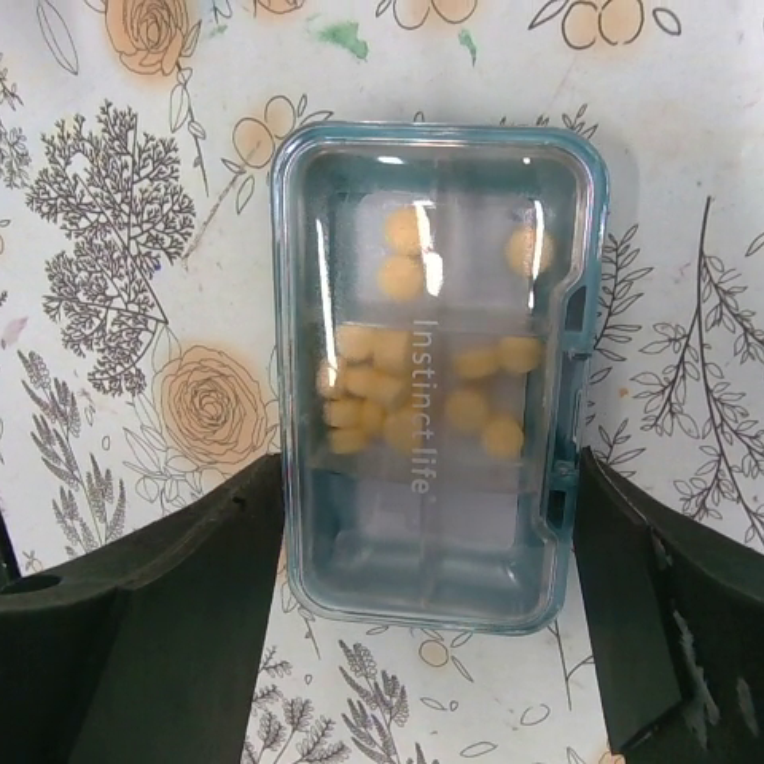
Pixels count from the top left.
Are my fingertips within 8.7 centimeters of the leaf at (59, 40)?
No.

